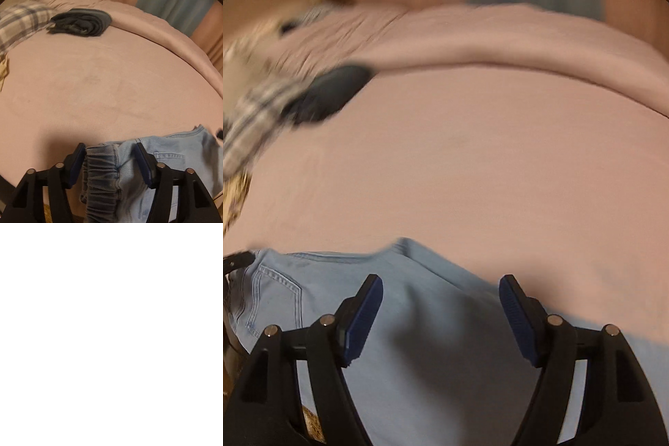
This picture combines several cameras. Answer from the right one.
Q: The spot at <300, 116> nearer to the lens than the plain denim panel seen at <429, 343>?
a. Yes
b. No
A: b
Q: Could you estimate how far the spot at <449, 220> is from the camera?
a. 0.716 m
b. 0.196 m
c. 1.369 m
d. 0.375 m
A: b
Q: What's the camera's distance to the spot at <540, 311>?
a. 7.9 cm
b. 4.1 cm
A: a
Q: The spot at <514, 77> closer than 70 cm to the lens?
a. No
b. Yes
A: b
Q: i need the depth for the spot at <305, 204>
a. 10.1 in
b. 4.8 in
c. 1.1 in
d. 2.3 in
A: a
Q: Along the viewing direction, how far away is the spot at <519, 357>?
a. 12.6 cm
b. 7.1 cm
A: a
